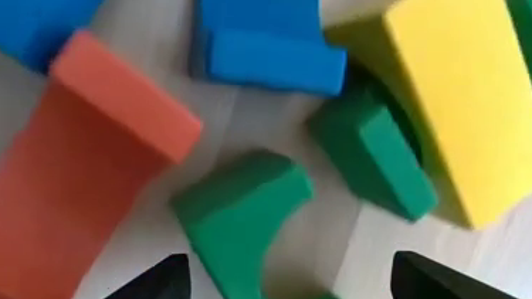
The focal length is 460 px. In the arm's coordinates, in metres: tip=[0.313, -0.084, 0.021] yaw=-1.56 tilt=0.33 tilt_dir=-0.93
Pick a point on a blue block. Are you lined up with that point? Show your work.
Blue block: at (260, 47)
Spot straight below the gripper: (253, 254)
Gap right in the image ≈ -0.009 m
Gap up in the image ≈ 0.052 m
Image right, in the arm's axes = (cos(yaw), sin(yaw)) = (cos(-1.56), sin(-1.56)) = (0.011, -1.000)
Image up, in the arm's axes = (-sin(yaw), cos(yaw)) = (1.000, 0.011)
Move = gap right × image right + gap up × image up = -0.009 × (0.011, -1.000) + 0.052 × (1.000, 0.011) = (0.052, 0.010) m
New position = tip + move = (0.313, -0.084) + (0.052, 0.010) = (0.365, -0.074) m
Length of the move = √(0.052² + 0.010²) = 0.053 m
Lined up (within 0.02 m)? 0.053 ≥ 0.02, so no
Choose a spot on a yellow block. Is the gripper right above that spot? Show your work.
Yellow block: at (436, 43)
Spot straight below the gripper: (253, 254)
Gap right in the image ≈ 0.031 m
Gap up in the image ≈ 0.056 m
Image right, in the arm's axes = (cos(yaw), sin(yaw)) = (cos(-1.56), sin(-1.56)) = (0.011, -1.000)
Image up, in the arm's axes = (-sin(yaw), cos(yaw)) = (1.000, 0.011)
Move = gap right × image right + gap up × image up = 0.031 × (0.011, -1.000) + 0.056 × (1.000, 0.011) = (0.056, -0.030) m
New position = tip + move = (0.313, -0.084) + (0.056, -0.030) = (0.369, -0.114) m
Length of the move = √(0.056² + (-0.030)²) = 0.064 m
Lined up (within 0.02 m)? 0.064 ≥ 0.02, so no
